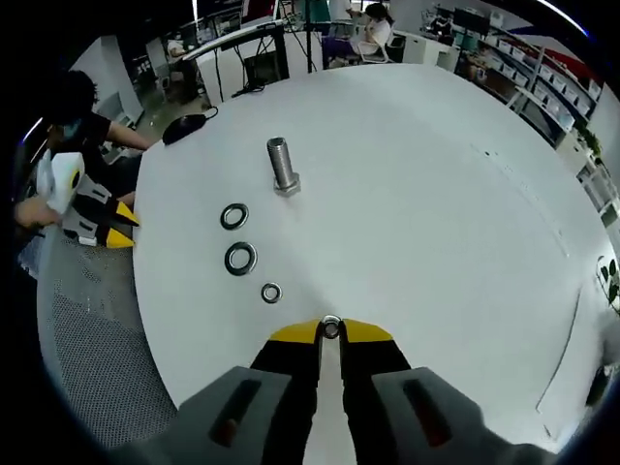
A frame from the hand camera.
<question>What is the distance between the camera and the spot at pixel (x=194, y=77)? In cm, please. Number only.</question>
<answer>227.3</answer>
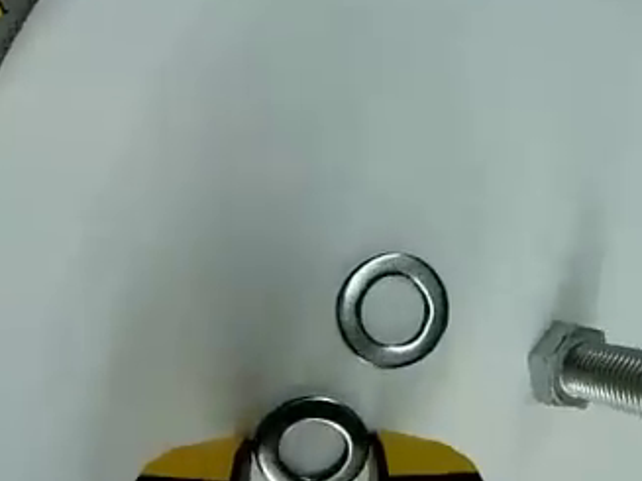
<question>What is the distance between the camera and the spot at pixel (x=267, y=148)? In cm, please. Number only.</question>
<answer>12.9</answer>
